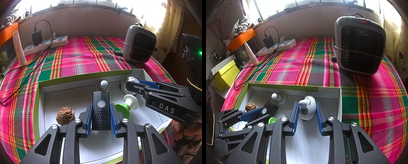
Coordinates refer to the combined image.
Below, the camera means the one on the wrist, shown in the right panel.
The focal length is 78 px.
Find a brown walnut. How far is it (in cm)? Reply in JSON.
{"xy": [249, 106], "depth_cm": 13.9}
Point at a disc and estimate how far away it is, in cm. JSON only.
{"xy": [275, 96], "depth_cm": 13.5}
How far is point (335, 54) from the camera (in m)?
0.23
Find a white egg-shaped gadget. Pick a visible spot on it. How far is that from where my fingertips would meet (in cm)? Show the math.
Where the fingertips would meet: at (307, 106), depth ~ 12.9 cm
White egg-shaped gadget: at (308, 108), depth ~ 10.9 cm
Ahead = object depth - fingertip depth = 10.9 - 12.9 = -2.0 cm
Right of the fingertips ~ 0.2 cm
Down from the fingertips ~ -0.2 cm
Distance = sqrt(ahead**2 + right**2 + down**2) = sqrt((-2.0)**2 + 0.2**2 + (-0.2)**2) = 2.0 cm
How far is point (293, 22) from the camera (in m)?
0.35
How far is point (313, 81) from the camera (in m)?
0.18
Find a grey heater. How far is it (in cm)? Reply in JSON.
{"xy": [359, 45], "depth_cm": 10.9}
